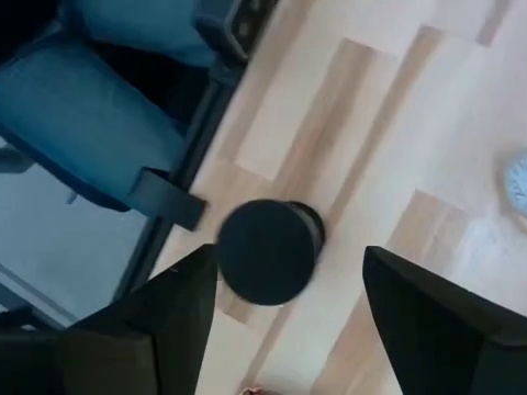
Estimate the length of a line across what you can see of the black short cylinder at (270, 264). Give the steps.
Actual size ≈ 4.4 cm
Opposite edges: (270, 200), (270, 305)
Size in pixels = 305 - 200 = 105 px
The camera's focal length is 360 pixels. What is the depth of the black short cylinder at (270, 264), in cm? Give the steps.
Distance from the camera = focal length · actual size / size in pixels = 360 · 4.4 / 105 = 15.1 cm
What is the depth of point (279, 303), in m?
0.148
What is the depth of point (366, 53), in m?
0.238
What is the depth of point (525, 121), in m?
0.218
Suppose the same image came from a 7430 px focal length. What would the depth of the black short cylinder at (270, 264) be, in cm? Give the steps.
Distance from the camera = focal length · actual size / size in pixels = 7430 · 4.4 / 105 = 311.4 cm
